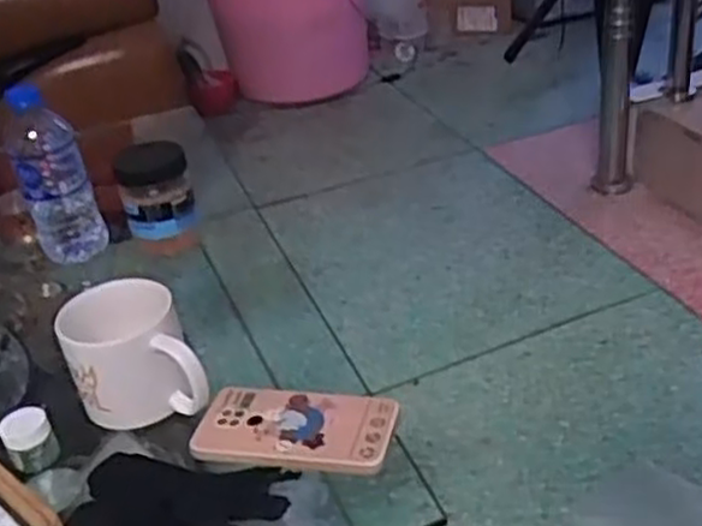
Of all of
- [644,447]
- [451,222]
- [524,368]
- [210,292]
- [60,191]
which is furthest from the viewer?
[451,222]

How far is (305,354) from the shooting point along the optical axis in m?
1.495

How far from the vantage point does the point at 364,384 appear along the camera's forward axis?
1426mm

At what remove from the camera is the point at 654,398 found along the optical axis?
1.275 meters

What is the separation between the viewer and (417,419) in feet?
4.221

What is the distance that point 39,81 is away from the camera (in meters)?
1.708

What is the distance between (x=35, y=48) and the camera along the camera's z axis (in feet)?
5.341

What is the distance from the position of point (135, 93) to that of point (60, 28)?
21.0 centimetres

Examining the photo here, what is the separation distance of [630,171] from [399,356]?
0.768 metres

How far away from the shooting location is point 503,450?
121.7cm

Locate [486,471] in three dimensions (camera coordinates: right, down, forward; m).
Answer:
(0.192, 0.294, 1.189)

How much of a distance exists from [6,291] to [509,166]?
127.0 centimetres

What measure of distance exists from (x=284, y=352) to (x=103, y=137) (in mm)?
523

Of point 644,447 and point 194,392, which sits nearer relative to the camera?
point 194,392

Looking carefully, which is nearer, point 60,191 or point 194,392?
point 194,392

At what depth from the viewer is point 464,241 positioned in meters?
1.774

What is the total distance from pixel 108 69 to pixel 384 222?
0.643 m

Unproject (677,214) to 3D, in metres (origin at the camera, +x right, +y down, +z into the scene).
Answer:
(0.669, -0.099, 1.681)

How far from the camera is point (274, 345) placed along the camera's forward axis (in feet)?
4.981

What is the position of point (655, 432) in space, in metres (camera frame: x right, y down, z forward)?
(0.445, 0.249, 1.203)

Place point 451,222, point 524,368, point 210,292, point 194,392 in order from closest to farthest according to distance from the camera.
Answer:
point 194,392 → point 524,368 → point 210,292 → point 451,222

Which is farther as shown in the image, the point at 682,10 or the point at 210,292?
the point at 682,10

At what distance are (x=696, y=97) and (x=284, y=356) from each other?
1.088m
